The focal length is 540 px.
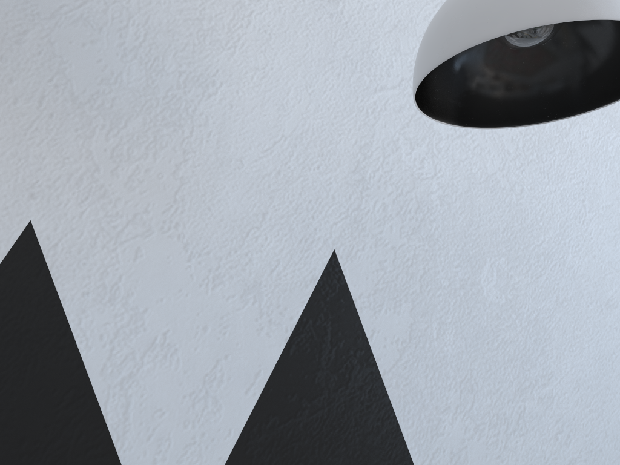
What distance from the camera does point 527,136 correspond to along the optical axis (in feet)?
2.45

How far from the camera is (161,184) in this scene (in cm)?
57

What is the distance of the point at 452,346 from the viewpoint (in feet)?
2.17

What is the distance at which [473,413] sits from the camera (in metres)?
0.66

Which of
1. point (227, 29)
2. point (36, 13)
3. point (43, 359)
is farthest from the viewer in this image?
point (227, 29)

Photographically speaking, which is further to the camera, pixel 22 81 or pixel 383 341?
pixel 383 341

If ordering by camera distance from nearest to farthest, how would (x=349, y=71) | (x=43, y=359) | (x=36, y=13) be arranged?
(x=43, y=359) < (x=36, y=13) < (x=349, y=71)

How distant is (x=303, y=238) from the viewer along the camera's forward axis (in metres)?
0.62

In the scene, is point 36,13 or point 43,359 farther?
point 36,13

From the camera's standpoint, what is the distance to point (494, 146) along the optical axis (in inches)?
28.6

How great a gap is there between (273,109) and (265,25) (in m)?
0.10

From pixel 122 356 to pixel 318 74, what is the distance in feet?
1.29

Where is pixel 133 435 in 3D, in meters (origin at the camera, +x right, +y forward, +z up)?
(-0.17, 0.53, -0.20)

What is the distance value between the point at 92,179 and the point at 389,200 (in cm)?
34

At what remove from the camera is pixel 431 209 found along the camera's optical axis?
678mm

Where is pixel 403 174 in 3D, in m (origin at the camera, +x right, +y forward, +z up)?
(0.12, 0.67, 0.08)

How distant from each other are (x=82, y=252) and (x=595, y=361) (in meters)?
0.66

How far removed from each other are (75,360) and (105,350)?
3 centimetres

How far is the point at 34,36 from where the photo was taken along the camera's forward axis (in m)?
0.55

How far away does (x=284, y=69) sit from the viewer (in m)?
0.64

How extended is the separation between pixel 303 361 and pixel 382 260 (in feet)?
0.50

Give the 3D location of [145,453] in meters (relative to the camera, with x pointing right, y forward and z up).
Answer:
(-0.16, 0.53, -0.21)

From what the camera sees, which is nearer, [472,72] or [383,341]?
[472,72]
